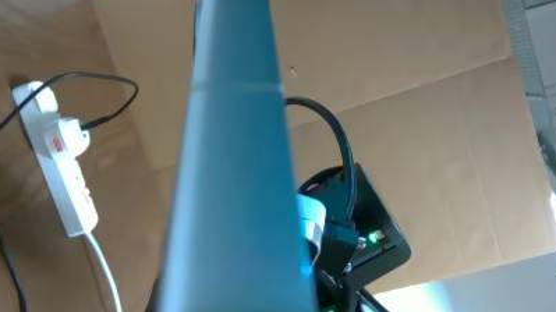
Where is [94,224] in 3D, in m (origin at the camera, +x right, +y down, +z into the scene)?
(-0.254, 0.095, 0.601)

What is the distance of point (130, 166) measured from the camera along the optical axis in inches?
34.67

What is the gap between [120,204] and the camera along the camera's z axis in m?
0.778

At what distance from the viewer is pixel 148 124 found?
0.991m

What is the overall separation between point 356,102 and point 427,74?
0.480ft

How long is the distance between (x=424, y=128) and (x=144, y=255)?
1.994 feet

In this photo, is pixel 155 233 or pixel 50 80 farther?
pixel 155 233

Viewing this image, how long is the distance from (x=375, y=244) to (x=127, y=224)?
23.44 inches

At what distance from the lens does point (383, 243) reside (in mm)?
286

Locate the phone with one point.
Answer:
[234, 178]

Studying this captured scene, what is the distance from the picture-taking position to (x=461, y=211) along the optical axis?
985 mm

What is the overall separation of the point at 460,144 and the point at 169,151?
0.612m

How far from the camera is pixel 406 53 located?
0.930m

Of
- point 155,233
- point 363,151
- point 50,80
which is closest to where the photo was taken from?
point 50,80

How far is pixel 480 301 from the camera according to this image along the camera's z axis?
3.776m

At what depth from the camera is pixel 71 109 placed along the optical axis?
0.693 metres

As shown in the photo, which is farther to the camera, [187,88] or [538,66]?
[538,66]

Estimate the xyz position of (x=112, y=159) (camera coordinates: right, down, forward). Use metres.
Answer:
(-0.303, 0.006, 0.799)
